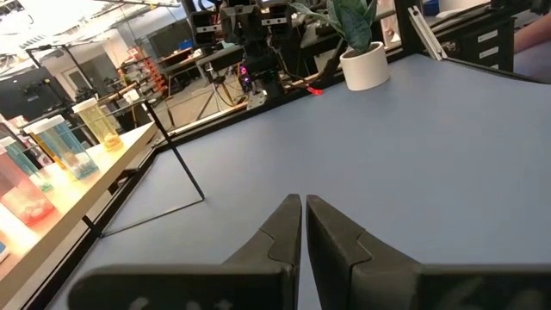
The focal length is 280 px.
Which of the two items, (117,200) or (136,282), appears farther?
(117,200)

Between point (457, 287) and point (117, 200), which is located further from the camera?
point (117, 200)

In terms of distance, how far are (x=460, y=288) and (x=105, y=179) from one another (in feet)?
1.072

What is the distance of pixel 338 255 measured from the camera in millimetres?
65

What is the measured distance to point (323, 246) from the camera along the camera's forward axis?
77mm

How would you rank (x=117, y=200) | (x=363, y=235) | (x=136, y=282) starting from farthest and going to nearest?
1. (x=117, y=200)
2. (x=363, y=235)
3. (x=136, y=282)

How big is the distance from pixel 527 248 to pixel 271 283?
23.5 cm

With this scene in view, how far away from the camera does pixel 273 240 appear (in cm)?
6.8

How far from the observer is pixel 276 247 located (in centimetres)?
6.4

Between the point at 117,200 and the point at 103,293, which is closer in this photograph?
the point at 103,293

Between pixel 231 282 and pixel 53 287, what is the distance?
0.486m

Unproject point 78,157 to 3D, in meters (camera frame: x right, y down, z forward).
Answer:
(-0.214, -0.001, 0.296)

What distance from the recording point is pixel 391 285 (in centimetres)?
4.2

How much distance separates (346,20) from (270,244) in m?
0.594

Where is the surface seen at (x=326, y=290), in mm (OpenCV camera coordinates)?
(13, 37, 76)

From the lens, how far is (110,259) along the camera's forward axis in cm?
37.5

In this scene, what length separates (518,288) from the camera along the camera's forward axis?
0.035 metres

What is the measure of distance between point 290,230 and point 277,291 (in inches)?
1.51

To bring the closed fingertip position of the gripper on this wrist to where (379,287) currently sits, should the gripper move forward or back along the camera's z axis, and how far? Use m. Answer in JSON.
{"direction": "back", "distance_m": 0.064}

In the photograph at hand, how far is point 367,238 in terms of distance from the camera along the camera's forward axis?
7.0 cm

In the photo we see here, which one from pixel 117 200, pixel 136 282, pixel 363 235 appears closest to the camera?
pixel 136 282

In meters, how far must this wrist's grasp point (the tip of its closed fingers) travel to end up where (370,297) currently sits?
0.061

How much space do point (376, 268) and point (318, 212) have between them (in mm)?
34

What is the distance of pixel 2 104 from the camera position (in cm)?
286.3

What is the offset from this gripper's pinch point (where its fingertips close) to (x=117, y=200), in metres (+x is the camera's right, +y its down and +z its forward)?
(-0.310, 0.060, 0.408)

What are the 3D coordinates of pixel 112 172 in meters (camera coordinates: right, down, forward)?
(-0.182, 0.016, 0.304)
